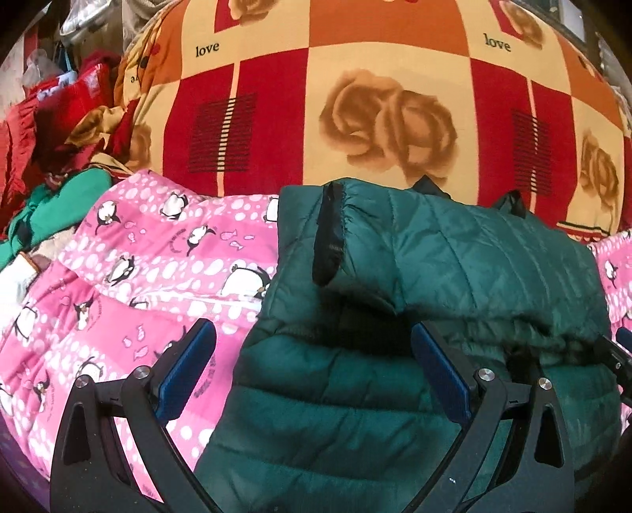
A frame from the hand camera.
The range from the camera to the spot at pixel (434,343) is 8.5 centimetres.
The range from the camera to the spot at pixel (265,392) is 13.5 centimetres.
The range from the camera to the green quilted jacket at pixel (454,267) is 15.0 centimetres.
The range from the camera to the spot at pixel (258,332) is 16.4 centimetres.
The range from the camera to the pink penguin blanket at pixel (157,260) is 25.6 centimetres.
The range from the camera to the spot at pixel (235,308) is 20.1 centimetres.
